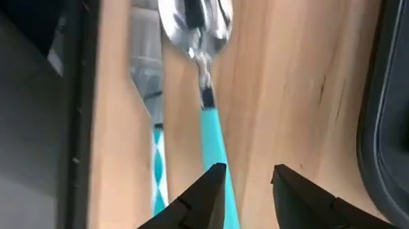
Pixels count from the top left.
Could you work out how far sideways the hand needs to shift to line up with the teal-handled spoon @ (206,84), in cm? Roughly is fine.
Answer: Should be 2 centimetres to the left.
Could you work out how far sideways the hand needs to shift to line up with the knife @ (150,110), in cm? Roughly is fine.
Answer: Should be 6 centimetres to the left.
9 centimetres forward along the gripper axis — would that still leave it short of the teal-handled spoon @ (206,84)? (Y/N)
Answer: N
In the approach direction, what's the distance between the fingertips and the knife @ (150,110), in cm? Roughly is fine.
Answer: Approximately 6 centimetres.
